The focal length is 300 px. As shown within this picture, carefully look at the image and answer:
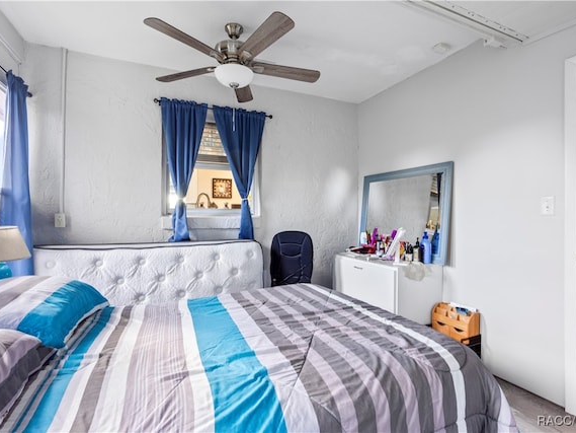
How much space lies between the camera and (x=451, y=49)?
2480 millimetres

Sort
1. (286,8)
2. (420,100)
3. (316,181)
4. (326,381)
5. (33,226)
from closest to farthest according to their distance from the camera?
(326,381) → (286,8) → (33,226) → (420,100) → (316,181)

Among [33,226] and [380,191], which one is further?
[380,191]

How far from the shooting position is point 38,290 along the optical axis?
4.15 ft

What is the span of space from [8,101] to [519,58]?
353 cm

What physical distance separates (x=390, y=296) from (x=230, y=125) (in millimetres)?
2153

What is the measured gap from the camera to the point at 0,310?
1080 millimetres

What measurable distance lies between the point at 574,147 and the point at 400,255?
1420mm

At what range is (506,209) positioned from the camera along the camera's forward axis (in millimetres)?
2200

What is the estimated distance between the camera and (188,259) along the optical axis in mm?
2433

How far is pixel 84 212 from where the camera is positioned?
2.50 meters

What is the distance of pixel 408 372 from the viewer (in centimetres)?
100

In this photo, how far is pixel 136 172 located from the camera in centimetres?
267

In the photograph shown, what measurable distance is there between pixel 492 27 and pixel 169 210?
284cm

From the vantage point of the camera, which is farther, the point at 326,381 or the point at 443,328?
the point at 443,328

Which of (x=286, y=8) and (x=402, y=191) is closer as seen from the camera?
(x=286, y=8)

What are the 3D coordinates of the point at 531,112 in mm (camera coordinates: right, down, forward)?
(1662, -710, 2057)

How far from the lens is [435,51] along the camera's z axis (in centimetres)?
250

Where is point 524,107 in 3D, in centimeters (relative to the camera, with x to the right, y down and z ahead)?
(164, -75, 210)

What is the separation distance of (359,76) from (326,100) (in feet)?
1.93

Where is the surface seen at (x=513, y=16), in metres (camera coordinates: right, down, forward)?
(1.40, -1.23, 1.87)

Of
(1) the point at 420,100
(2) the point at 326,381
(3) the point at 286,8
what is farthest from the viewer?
(1) the point at 420,100

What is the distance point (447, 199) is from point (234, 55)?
2033 mm
